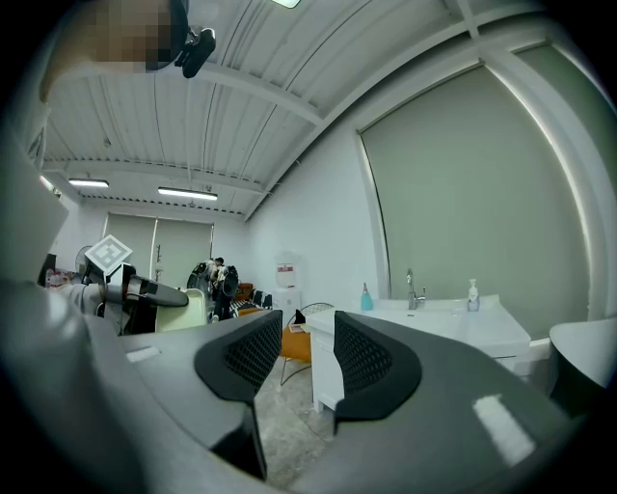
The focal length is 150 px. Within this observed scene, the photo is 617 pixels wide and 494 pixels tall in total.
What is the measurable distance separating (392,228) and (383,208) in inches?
7.80

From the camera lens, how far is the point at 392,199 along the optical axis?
43.59 inches

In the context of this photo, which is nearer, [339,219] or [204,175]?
[339,219]

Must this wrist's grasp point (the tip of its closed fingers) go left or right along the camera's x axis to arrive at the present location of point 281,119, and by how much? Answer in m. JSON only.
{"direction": "left", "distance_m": 0.352}

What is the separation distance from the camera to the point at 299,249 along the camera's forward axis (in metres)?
1.906

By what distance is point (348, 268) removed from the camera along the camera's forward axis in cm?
124.0

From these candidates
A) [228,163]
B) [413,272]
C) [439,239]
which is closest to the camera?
[439,239]

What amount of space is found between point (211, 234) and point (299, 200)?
11.131ft

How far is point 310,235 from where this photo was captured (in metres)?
1.724

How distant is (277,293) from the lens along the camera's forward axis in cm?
167.4

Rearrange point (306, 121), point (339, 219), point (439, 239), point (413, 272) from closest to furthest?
point (439, 239), point (413, 272), point (339, 219), point (306, 121)

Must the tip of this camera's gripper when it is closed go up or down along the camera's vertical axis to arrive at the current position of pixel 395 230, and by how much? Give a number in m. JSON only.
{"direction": "up", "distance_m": 0.151}

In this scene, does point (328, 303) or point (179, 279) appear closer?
point (328, 303)

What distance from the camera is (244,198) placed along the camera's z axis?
3.425m

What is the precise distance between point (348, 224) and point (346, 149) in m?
0.817

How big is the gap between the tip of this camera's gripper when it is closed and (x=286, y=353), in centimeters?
112.1

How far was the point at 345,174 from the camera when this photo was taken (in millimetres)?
1346

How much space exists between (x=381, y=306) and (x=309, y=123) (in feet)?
6.992

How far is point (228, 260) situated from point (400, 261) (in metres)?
4.187

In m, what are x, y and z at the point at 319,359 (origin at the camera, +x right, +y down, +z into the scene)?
(0.061, 0.712, 0.743)

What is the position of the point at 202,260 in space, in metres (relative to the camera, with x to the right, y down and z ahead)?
(-3.066, 0.514, 3.629)

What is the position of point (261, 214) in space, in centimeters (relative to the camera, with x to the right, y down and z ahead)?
(-115.8, -66.7, 339.6)

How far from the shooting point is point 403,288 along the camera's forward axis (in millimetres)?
974

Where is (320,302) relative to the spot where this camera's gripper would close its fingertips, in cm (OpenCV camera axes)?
(12.4, 59.2, 138.0)

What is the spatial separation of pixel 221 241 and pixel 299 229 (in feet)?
10.315

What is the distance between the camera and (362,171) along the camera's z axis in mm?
1202

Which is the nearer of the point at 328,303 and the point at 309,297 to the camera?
the point at 328,303
